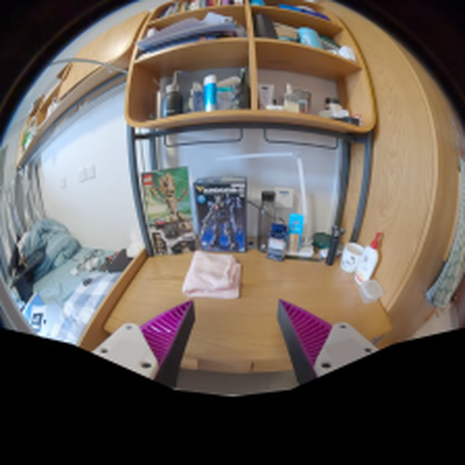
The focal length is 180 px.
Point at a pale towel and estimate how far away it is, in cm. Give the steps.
Position in the image: (208, 275)
Edge pixels: (188, 273), (240, 277)
Apparent size = √((240 - 188)² + (277 - 273)²) = 52 px
Real size ≈ 17.9 cm
Distance from the camera = focal length × real size / apparent size = 180 × 17.9 / 52 = 62.0 cm
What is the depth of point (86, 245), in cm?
109.4
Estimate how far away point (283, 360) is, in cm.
35.0
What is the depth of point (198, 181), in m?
0.651
